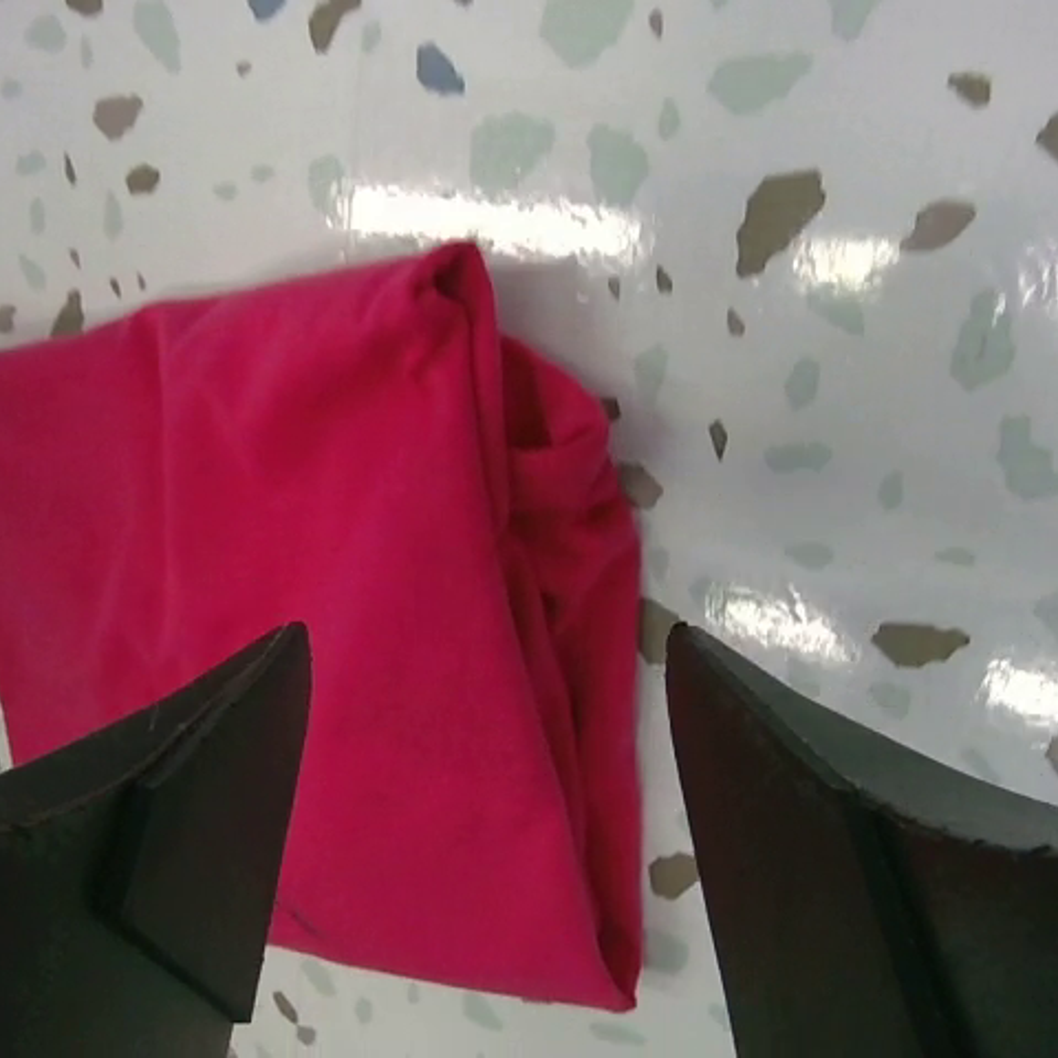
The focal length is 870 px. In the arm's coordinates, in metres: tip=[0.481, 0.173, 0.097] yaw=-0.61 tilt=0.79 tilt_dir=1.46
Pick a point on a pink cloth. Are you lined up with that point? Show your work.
Pink cloth: pixel (331, 452)
Where the gripper would land if it went straight down: (614, 563)
Gap right in the picture ~ -0.066 m
Gap up in the picture ~ 0.026 m
Picture right, in the arm's axes = (cos(yaw), sin(yaw)) = (cos(-0.61), sin(-0.61)) = (0.820, -0.573)
Picture up, in the arm's axes = (-sin(yaw), cos(yaw)) = (0.573, 0.820)
Move = gap right * picture right + gap up * picture up = -0.066 * (0.820, -0.573) + 0.026 * (0.573, 0.820) = (-0.039, 0.059) m
Goal = tip + move = (0.481, 0.173) + (-0.039, 0.059) = (0.442, 0.232) m
Length of the move = sqrt((-0.039)**2 + 0.059**2) = 0.071 m
Lined up (within 0.02 m)? 0.071 >= 0.02, so no
